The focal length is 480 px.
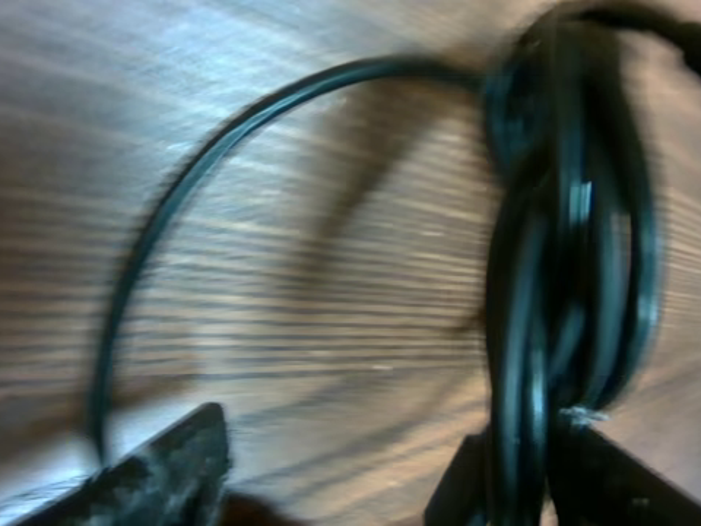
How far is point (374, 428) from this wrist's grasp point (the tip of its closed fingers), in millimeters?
47

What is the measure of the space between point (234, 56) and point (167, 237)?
41 millimetres

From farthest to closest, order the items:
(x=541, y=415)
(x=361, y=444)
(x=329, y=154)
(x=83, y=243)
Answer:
1. (x=361, y=444)
2. (x=329, y=154)
3. (x=83, y=243)
4. (x=541, y=415)

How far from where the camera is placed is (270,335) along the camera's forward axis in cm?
11.8

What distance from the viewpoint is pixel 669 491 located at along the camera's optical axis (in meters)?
0.059

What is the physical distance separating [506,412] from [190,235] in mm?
73

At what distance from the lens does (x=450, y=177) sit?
13.6 cm

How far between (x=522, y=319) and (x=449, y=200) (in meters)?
0.066

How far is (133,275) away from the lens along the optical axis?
102mm

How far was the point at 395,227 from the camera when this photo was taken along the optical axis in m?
0.130

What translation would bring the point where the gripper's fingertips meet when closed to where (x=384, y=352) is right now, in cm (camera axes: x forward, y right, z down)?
(4.1, 0.2, -0.8)

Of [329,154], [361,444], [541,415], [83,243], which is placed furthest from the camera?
[361,444]

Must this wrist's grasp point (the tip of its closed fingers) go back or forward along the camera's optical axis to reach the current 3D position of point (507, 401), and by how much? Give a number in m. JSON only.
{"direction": "back", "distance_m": 0.019}

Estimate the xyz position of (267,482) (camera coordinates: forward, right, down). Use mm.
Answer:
(125, -21, 57)

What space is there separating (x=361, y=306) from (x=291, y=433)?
0.038 metres

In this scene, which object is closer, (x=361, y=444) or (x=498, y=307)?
(x=498, y=307)

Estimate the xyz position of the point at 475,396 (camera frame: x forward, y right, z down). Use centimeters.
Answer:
(15.7, 4.2, 4.5)

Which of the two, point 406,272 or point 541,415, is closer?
point 541,415

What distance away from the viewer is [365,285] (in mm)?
129

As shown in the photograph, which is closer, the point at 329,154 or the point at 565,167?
the point at 565,167

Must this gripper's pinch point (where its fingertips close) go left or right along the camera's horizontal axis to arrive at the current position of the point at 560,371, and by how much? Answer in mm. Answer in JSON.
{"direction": "right", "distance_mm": 29}

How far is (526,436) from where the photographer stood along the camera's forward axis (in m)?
0.076

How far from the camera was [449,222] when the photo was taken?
13.9 cm

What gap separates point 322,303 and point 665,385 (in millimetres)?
201

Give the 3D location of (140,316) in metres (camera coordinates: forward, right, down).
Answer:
(0.104, -0.044, 0.011)

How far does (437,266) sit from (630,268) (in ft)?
0.212

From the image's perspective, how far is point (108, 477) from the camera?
66mm
